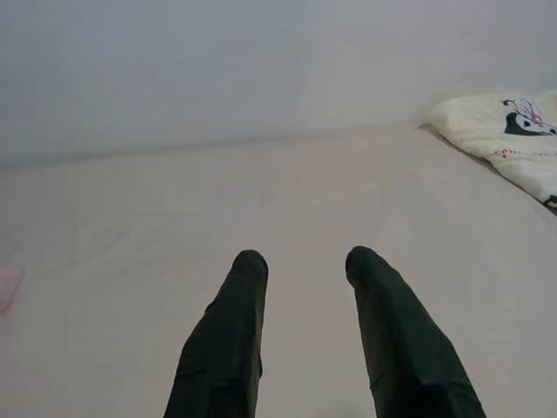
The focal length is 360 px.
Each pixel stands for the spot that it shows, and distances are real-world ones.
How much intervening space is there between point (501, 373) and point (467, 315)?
8.6 cm

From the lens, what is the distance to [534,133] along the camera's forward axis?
2.975 ft

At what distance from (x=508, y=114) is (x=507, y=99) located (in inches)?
2.84

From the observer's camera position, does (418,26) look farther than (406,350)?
Yes

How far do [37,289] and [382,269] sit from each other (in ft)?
2.015

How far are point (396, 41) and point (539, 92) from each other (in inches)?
21.99

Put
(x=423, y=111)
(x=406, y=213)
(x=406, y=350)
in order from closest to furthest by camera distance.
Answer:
1. (x=406, y=350)
2. (x=406, y=213)
3. (x=423, y=111)

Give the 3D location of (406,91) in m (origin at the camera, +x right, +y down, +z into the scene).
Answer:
(0.332, -0.310, 0.946)

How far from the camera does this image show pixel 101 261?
0.586m

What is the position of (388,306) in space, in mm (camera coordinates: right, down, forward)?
(23, 22, 77)

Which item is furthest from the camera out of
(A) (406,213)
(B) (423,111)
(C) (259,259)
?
(B) (423,111)

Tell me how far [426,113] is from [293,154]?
1.427 ft

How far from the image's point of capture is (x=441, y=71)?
3.095 ft

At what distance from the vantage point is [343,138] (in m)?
0.932

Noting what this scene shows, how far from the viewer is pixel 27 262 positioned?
0.580m

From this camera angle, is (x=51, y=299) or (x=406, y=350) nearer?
(x=406, y=350)

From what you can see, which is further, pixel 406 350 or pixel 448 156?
pixel 448 156

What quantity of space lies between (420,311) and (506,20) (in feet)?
3.657

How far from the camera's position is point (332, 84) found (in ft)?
2.865

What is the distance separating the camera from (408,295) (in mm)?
79

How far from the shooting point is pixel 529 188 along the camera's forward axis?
0.766 m

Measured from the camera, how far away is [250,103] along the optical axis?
2.769 ft

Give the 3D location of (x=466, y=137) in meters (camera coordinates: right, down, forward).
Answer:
(0.468, -0.177, 0.897)
